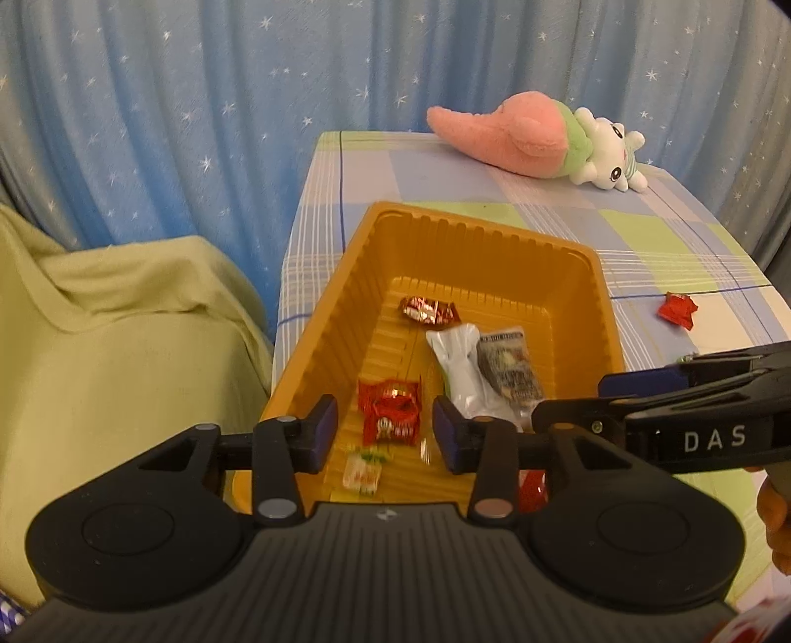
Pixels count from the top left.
How much distance separates the camera from the small foil sweet near (426, 311)? Measure in cm. roughly 30.2 centimetres
Give me the direct distance from the small foil sweet near (426, 311) to the red foil pack near (388, 405). Measure in cm. roughly 9.2 centimetres
Judging by the image, how wide do you think the red foil pack near (388, 405) is? Measure in cm. roughly 3.9 centimetres
what is distance of the red foil pack near (388, 405) to the camera
Measure in cm. roughly 24.4 centimetres
